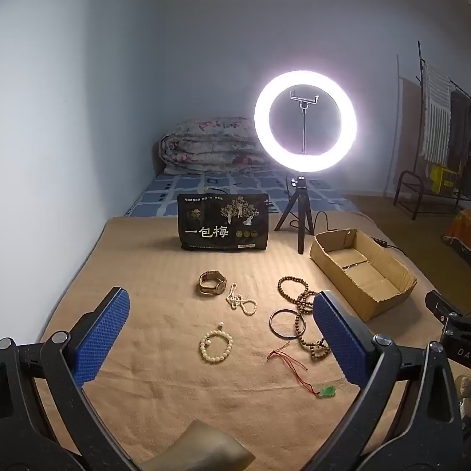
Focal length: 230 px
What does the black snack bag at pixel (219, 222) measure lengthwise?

9.3 in

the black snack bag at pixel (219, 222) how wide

5.8 in

